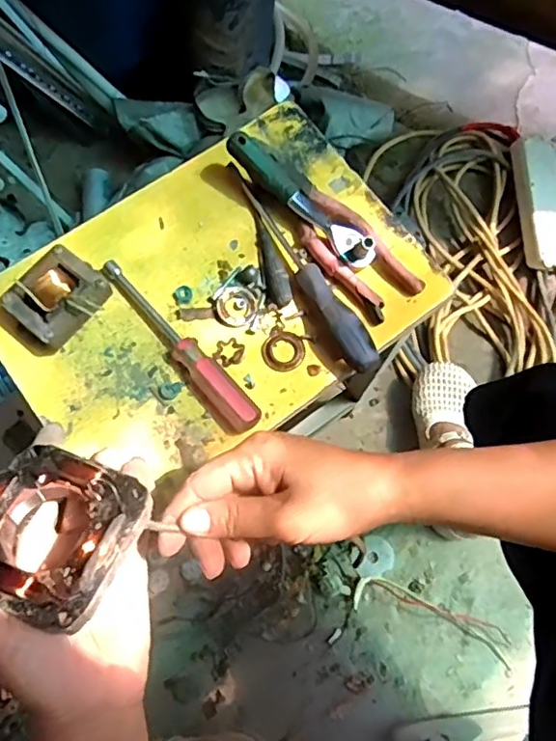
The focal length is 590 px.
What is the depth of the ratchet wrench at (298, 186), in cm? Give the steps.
Edge pixels: (230, 135), (372, 262)
Real size across the view ≈ 15.6 cm
Size in the image = sqrt((372 - 230)^2 + (262 - 135)^2) = 191 px
Depth = focal length * real size / size in the image = 590 * 15.6 / 191 = 48.2 cm
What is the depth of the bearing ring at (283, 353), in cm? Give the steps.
Edge pixels: (261, 351), (305, 351)
Real size across the view ≈ 3.5 cm
Size in the image = 305 - 261 = 44 px
Depth = focal length * real size / size in the image = 590 * 3.5 / 44 = 46.9 cm
